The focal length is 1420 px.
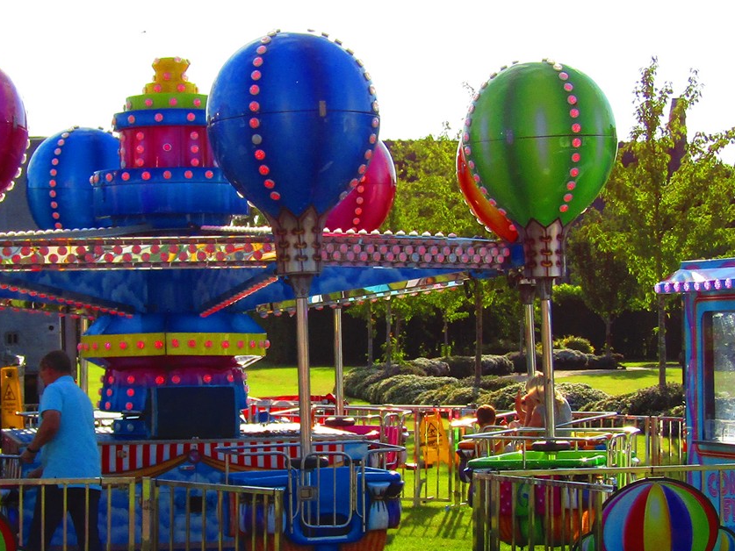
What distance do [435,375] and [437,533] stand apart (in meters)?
21.4

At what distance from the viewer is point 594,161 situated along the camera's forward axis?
37.6 feet

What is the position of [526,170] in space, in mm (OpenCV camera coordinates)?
(1255, -830, 11384)

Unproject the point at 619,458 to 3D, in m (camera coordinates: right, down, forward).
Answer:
(2.32, 1.69, 13.21)

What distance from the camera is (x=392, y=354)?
36.2 metres

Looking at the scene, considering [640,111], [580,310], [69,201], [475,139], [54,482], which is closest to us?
[54,482]

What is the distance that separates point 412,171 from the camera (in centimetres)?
2799

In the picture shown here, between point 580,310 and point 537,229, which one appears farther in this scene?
point 580,310

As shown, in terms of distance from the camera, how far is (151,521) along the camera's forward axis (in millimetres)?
8067

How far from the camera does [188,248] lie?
10.6m

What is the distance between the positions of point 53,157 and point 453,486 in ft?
18.5

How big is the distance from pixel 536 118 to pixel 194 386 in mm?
3710

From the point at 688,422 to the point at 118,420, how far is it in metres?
5.36

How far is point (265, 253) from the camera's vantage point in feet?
35.4

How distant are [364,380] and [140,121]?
21168 mm

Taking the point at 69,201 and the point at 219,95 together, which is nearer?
the point at 219,95

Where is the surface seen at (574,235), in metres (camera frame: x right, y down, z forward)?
(4.19, -0.80, 29.15)

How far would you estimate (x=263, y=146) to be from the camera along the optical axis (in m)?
9.73

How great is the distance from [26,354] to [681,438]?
11381 millimetres

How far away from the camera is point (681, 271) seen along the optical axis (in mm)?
10485

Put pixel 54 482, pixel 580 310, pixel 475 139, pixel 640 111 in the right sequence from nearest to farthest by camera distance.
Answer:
1. pixel 54 482
2. pixel 475 139
3. pixel 640 111
4. pixel 580 310

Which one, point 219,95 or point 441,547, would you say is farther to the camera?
point 441,547

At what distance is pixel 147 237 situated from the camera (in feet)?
35.2
